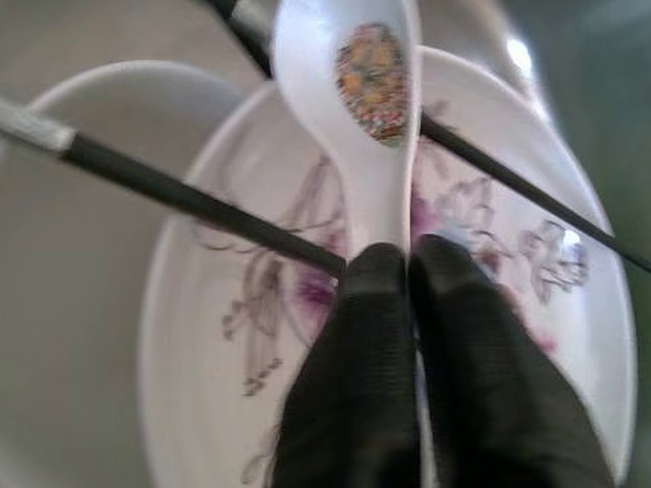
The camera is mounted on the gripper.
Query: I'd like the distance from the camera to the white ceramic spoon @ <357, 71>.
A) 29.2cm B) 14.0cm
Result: B
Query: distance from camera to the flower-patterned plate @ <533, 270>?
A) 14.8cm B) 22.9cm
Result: B
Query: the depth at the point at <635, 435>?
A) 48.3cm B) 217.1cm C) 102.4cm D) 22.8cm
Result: D
